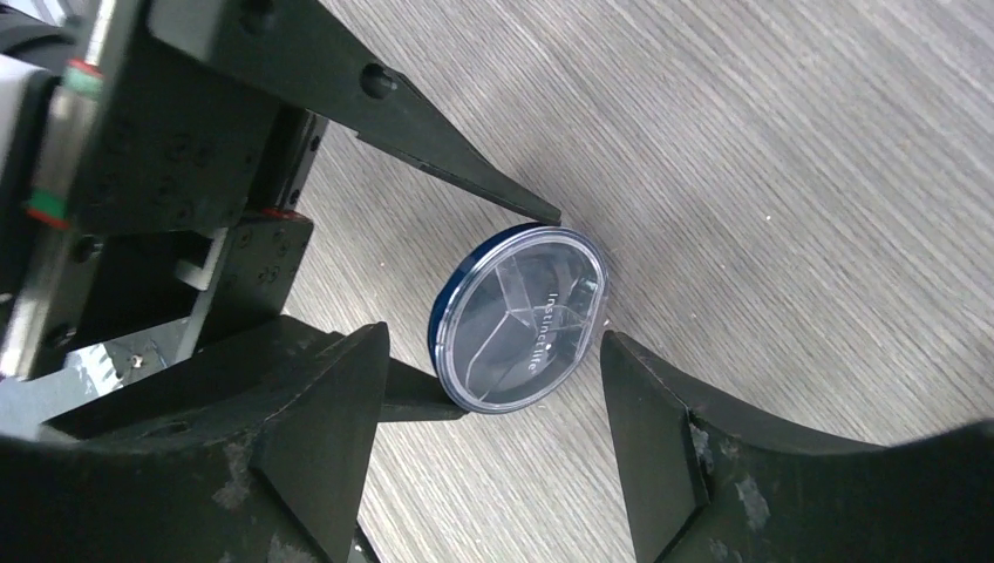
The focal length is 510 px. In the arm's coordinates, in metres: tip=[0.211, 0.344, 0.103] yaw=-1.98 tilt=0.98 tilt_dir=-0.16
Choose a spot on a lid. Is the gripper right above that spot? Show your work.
Lid: at (519, 304)
Where the gripper would land: (523, 335)
Error right in the image ≈ 0.000 m
Error up in the image ≈ 0.011 m
Image right, in the arm's axes = (cos(yaw), sin(yaw)) = (cos(-1.98), sin(-1.98)) = (-0.398, -0.917)
Image up, in the arm's axes = (-sin(yaw), cos(yaw)) = (0.917, -0.398)
Move = error right × image right + error up × image up = 0.000 × (-0.398, -0.917) + 0.011 × (0.917, -0.398) = (0.010, -0.004) m
New position = tip + move = (0.211, 0.344) + (0.010, -0.004) = (0.221, 0.340) m
Length of the move = √(0.010² + (-0.004)²) = 0.011 m
Lined up (within 0.02 m)? 0.011 < 0.02, so yes
